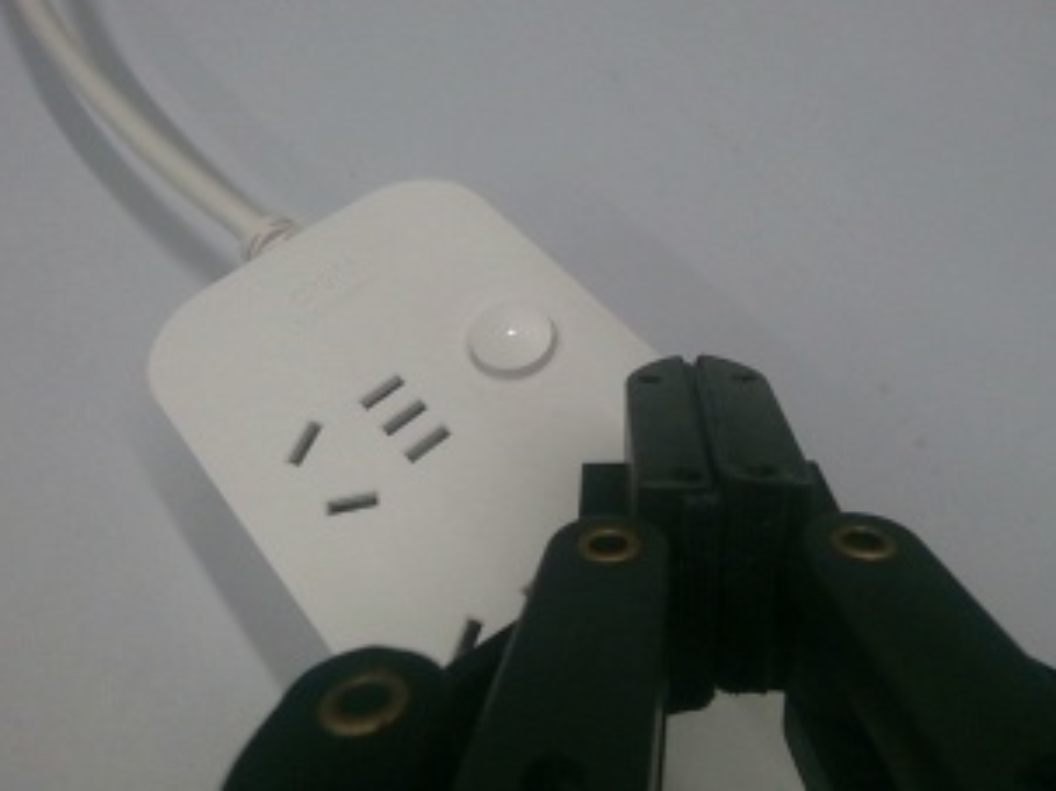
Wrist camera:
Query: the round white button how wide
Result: 0.015 meters
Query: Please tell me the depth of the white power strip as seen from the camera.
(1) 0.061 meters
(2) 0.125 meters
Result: 2
